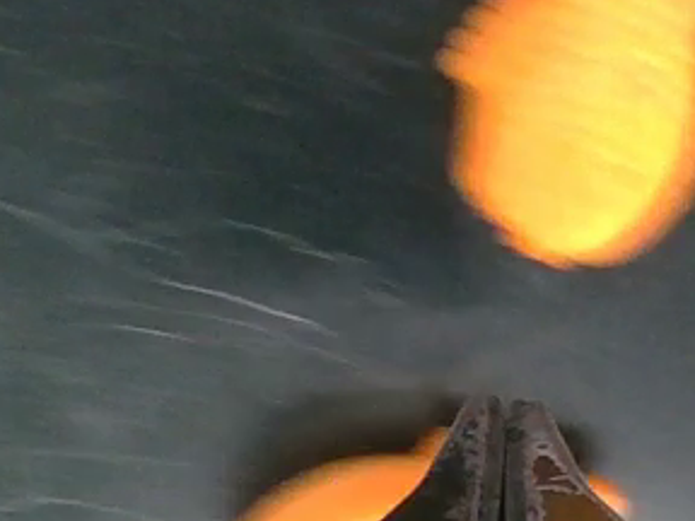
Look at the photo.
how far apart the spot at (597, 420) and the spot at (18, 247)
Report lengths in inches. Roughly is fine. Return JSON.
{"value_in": 4}
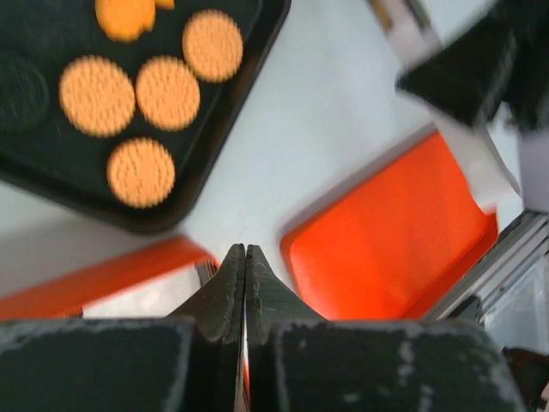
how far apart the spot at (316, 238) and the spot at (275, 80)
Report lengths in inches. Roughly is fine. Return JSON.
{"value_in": 6}
